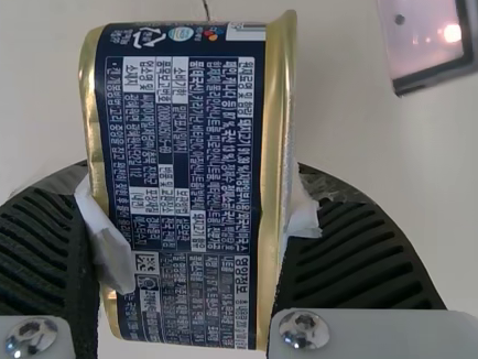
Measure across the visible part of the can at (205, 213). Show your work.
Physical span ≈ 7.9 cm
Opposite edges: (184, 22), (220, 347)
Span in the image = √((220 - 184)² + (347 - 22)²) = 327 px
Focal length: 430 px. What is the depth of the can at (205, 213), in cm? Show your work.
Depth = focal length × physical span / span in the image = 430 × 7.9 / 327 = 10.4 cm
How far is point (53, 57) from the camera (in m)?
0.172
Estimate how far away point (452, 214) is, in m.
0.213
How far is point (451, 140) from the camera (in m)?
0.201
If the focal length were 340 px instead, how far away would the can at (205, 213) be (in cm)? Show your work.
Depth = focal length × physical span / span in the image = 340 × 7.9 / 327 = 8.2 cm
